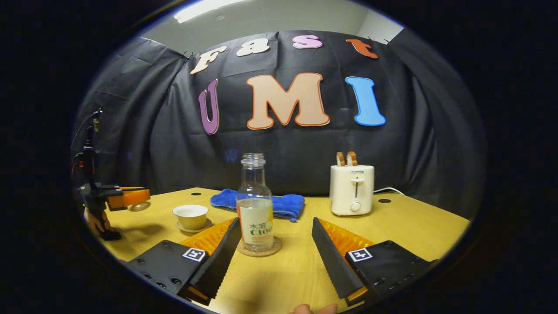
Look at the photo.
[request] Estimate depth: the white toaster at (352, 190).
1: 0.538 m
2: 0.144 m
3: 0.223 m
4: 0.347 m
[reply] 4
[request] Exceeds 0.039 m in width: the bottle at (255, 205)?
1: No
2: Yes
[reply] 2
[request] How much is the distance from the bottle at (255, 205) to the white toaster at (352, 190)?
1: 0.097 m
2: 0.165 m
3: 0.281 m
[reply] 3
